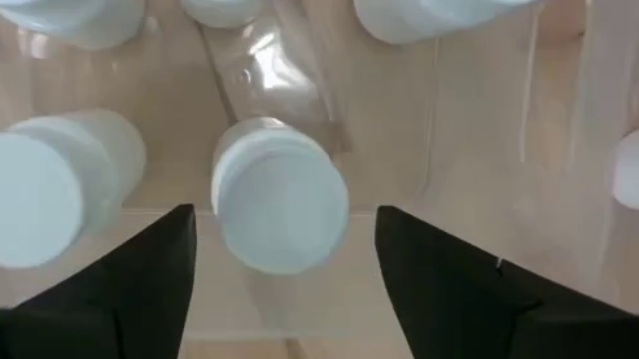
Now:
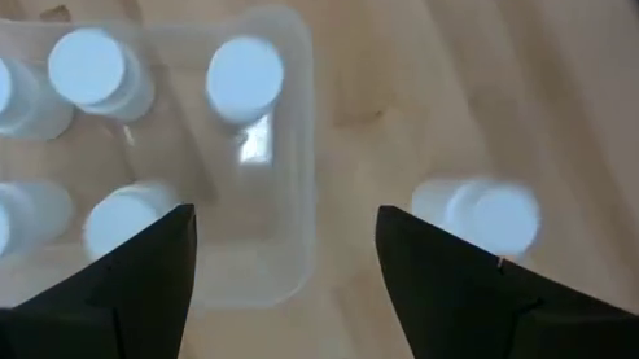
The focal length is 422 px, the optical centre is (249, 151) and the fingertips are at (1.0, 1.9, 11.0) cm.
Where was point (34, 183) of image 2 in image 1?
[99, 117]
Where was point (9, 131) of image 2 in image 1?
[61, 24]
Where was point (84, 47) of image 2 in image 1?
out of view
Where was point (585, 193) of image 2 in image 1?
out of view
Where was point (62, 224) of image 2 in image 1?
[135, 181]
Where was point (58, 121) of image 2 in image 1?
[131, 15]
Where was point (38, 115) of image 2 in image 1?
[108, 1]
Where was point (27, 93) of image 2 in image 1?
out of view
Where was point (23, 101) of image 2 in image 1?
out of view
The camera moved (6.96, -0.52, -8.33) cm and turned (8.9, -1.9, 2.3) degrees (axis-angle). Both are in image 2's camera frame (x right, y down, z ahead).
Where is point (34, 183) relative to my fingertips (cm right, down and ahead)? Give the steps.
Match in image 1: (99, 117)
Lens distortion: small
With the camera's turn undone = (99, 117) rotated by (-8.9, 1.9, -2.3) degrees = (115, 188)
Parallax in x = 115 − 34 = 81 px
Pixels from centre = 115 − 249 = -134 px
Depth = (focal length × move right − pixels from centre × move ahead) / parallax = (422 × 6.96 − (-134) × (-8.33)) / 81 = (2937.12 − 1116.22) / 81 = 1820.9 / 81 = 22.5 cm
Right of the camera = (x − centre x) × depth / focal length = (34 − 249) × 22.5 / 422 = -11.5 cm
Down from the camera = (y − centre y) × depth / focal length = (183 − 151) × 22.5 / 422 = 1.7 cm
Offset = (right, down, depth) − fingertips = (-11.5, 1.7, 22.5) − (1.0, 1.9, 11.0) = (-12.5, -0.2, 11.5) cm
Between the fingers? no
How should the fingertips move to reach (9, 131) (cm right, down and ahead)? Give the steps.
Match in image 1: (61, 24)
Lens distortion: small
With the camera's turn undone = (61, 24) rotated by (-8.9, 1.9, -2.3) degrees = (80, 101)
Parallax in x = 80 − 9 = 71 px
Pixels from centre = 80 − 249 = -169 px
Depth = (focal length × move right − pixels from centre × move ahead) / parallax = (422 × 6.96 − (-169) × (-8.33)) / 71 = (2937.12 − 1407.77) / 71 = 1529.35 / 71 = 21.5 cm
Right of the camera = (x − centre x) × depth / focal length = (9 − 249) × 21.5 / 422 = -12.2 cm
Down from the camera = (y − centre y) × depth / focal length = (131 − 151) × 21.5 / 422 = -1.0 cm
Offset = (right, down, depth) − fingertips = (-12.2, -1.0, 21.5) − (1.0, 1.9, 11.0) = (-13.2, -2.9, 10.5) cm
Between the fingers? no
